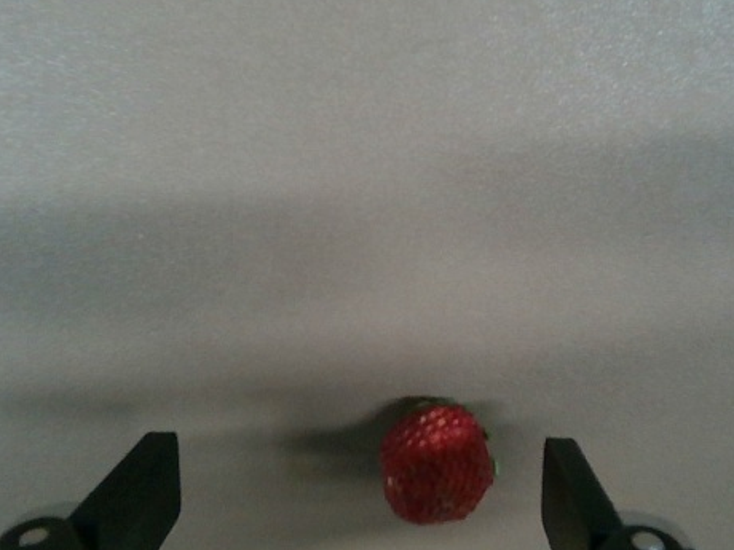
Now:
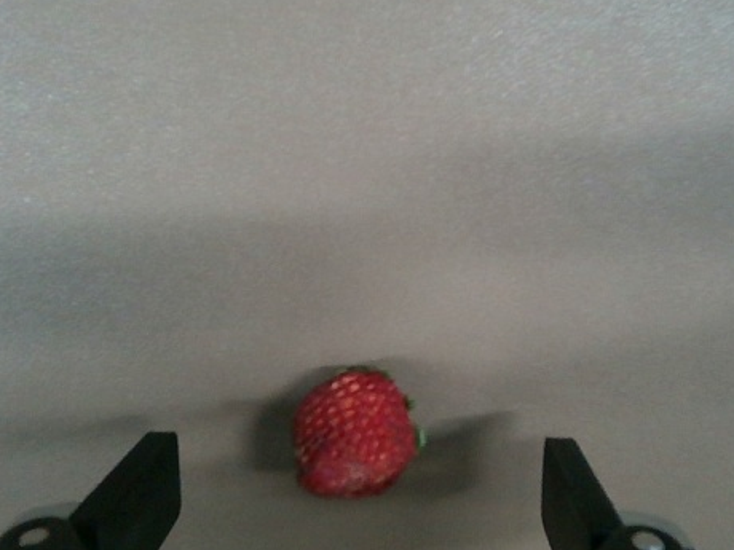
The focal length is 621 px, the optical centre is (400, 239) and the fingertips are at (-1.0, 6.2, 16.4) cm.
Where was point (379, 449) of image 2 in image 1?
[465, 480]
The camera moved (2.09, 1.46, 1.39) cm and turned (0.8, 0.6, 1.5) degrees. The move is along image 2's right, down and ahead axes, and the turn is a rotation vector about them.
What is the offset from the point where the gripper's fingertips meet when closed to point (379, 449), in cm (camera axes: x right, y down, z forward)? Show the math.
Same point in image 1: (465, 480)
Lens distortion: small
Without the rotation = (465, 480) rotated by (-0.8, -0.6, -1.5) degrees = (465, 488)
Disparity in x = 465 - 379 = 86 px
Pixels from centre = 465 - 400 = 65 px
Depth = (focal length * move right - pixels from centre * move ahead) / disparity = (621 * 2.09 - 65 * 1.39) / 86 = (1297.89 - 90.35) / 86 = 1207.54 / 86 = 14.0 cm
Right of the camera = (x - centre x) * depth / focal length = (379 - 400) * 14.0 / 621 = -0.5 cm
Down from the camera = (y - centre y) * depth / focal length = (449 - 239) * 14.0 / 621 = 4.7 cm
From the fingertips = (right, down, depth) - fingertips = (-0.5, 4.7, 14.0) - (-1.0, 6.2, 16.4) = (0.5, -1.5, -2.4) cm
Between the fingers? maybe
